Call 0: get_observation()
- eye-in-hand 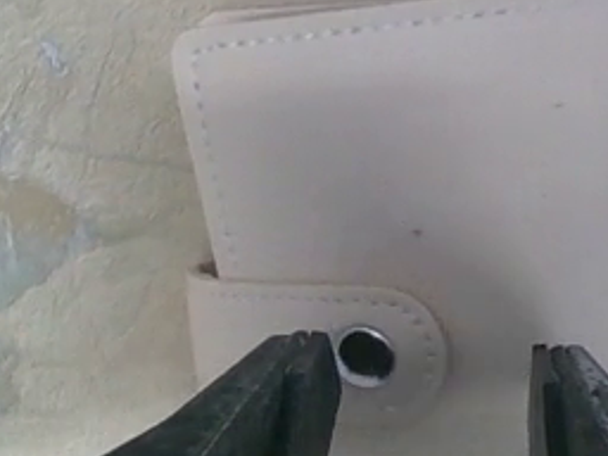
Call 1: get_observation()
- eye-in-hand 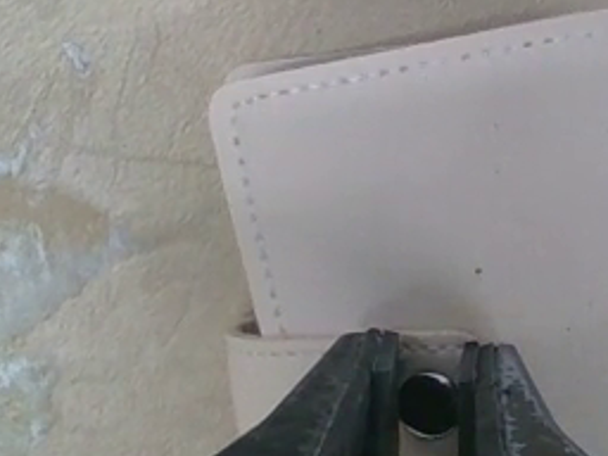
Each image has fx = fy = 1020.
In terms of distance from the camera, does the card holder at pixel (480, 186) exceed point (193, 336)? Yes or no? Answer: no
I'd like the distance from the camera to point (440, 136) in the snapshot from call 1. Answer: ~5.8 inches
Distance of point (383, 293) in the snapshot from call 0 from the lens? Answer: ~6.2 inches
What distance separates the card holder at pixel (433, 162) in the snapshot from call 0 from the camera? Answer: ~6.1 inches
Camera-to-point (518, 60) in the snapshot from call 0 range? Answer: ~5.9 inches
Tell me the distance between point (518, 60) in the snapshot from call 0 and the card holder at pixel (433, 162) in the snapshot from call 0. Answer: ~0.8 inches
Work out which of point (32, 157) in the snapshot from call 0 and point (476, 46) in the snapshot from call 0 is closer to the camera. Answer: point (476, 46) in the snapshot from call 0
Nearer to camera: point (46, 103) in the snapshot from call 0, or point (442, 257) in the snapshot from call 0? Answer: point (442, 257) in the snapshot from call 0
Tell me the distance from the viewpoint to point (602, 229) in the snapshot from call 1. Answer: ~5.7 inches
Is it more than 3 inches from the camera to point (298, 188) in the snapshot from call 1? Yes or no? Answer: yes
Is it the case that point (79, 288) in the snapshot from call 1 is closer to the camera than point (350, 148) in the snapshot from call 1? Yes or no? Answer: no
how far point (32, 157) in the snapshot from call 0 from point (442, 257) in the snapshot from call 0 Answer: ~2.9 inches
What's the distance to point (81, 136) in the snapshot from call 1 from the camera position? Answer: ~6.8 inches
